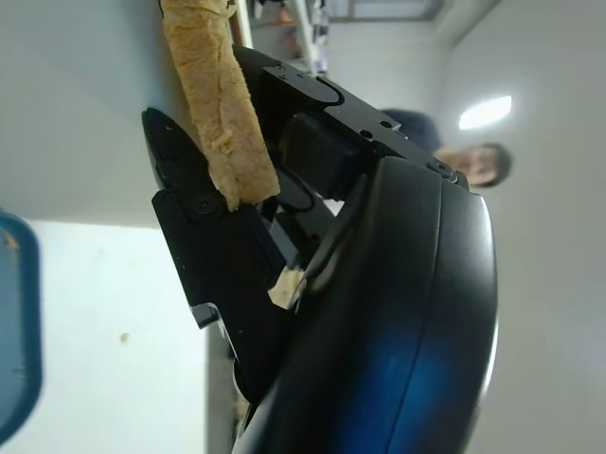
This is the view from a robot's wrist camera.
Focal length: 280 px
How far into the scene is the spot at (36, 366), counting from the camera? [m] 0.222
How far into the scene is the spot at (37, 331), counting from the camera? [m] 0.221
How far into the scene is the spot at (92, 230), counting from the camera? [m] 0.280
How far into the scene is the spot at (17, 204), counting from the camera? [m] 0.207
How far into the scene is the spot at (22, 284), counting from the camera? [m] 0.209
